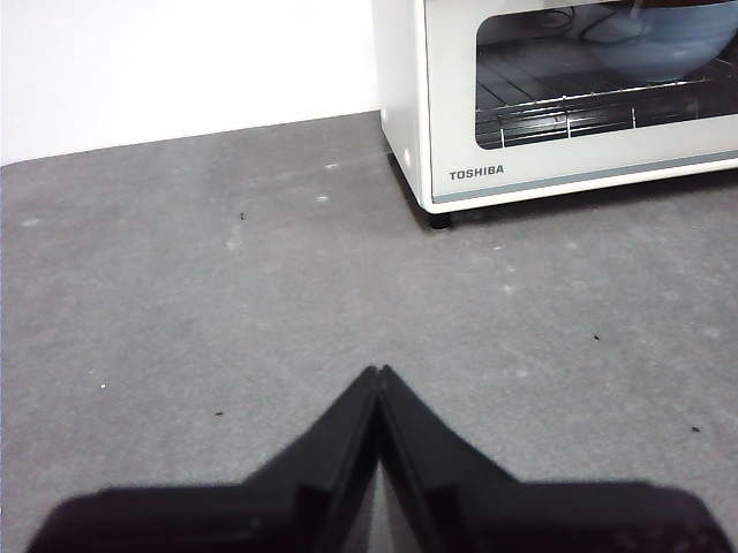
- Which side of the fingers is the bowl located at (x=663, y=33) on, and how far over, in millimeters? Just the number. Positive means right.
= 196
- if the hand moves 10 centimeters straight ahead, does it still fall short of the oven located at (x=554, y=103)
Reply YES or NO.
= YES
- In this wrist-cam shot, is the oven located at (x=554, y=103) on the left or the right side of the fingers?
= right
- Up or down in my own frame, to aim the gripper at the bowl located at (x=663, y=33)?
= up
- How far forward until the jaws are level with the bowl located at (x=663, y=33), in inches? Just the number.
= 11.5
